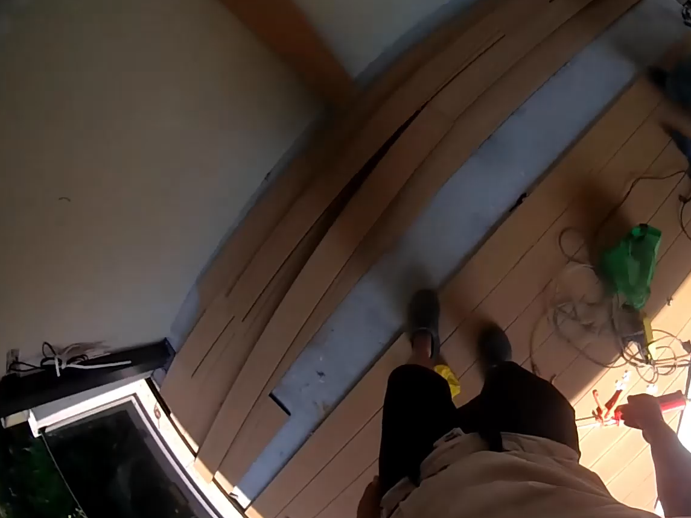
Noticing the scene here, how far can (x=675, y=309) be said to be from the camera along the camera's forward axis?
102.9cm

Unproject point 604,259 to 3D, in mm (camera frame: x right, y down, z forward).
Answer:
(959, -25, 1149)

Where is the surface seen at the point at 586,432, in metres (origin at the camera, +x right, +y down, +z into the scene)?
(0.936, 0.692, 1.129)

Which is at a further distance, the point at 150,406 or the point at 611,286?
the point at 150,406

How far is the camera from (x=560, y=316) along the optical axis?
48.61 inches

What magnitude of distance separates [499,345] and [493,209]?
535 millimetres

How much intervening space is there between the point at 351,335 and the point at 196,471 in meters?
1.289

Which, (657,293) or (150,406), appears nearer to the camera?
(657,293)

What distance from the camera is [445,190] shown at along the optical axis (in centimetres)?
142.7

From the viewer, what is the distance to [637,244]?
3.386 ft

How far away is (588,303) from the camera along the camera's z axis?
120.8 cm

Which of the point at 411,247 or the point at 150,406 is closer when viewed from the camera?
the point at 411,247

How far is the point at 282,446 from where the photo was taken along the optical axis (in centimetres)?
169.1

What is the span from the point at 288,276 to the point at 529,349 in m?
1.050

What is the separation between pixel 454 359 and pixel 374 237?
599 millimetres

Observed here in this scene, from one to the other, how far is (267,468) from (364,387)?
76.8cm

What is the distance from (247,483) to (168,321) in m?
0.980

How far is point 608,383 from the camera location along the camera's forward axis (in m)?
1.116

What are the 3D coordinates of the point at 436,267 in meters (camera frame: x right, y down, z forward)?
(0.355, 0.031, 1.432)

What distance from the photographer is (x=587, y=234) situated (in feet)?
3.905

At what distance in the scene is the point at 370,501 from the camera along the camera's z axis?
0.566m
